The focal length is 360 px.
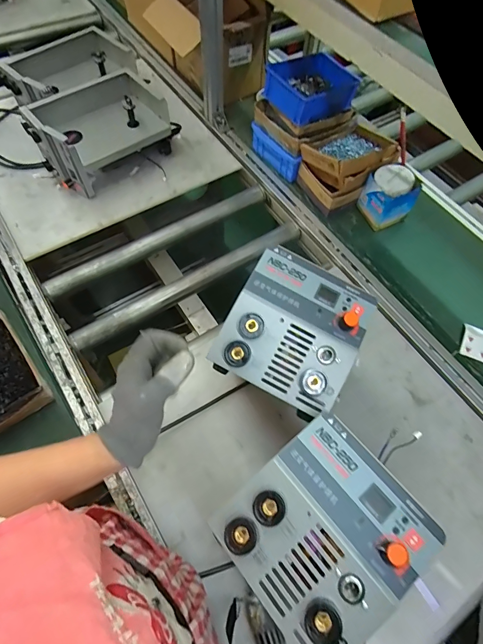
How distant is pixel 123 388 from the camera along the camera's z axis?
1.153 ft

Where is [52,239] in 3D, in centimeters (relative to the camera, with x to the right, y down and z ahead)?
(-43.5, -18.9, 82.3)

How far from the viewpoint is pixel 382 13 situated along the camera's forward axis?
52.9 centimetres

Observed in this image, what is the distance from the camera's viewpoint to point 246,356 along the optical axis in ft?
1.355

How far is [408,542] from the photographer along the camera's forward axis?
1.071 feet

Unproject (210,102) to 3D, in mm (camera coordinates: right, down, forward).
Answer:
(-84, -599, 975)

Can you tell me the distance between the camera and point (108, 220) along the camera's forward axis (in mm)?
865

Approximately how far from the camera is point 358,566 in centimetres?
31.7

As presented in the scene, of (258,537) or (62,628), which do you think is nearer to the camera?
(62,628)

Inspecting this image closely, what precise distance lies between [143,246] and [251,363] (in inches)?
21.62

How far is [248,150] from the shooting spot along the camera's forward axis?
1.010 metres

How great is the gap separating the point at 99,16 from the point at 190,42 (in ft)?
1.768

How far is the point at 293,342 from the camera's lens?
1.376ft

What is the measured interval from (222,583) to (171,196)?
0.819 m

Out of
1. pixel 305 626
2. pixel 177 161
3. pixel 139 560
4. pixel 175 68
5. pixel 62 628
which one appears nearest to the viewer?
pixel 62 628

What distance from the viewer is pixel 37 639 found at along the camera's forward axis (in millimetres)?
184

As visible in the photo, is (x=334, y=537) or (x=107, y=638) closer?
(x=107, y=638)

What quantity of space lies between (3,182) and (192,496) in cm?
87.9

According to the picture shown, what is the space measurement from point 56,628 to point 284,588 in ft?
0.667

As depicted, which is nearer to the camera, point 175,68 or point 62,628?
point 62,628

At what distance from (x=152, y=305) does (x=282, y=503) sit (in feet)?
1.796

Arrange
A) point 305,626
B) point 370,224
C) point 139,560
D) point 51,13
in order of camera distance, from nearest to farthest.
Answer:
point 305,626, point 139,560, point 370,224, point 51,13

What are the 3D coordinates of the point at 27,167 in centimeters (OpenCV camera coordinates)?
(-54.9, -39.6, 91.8)
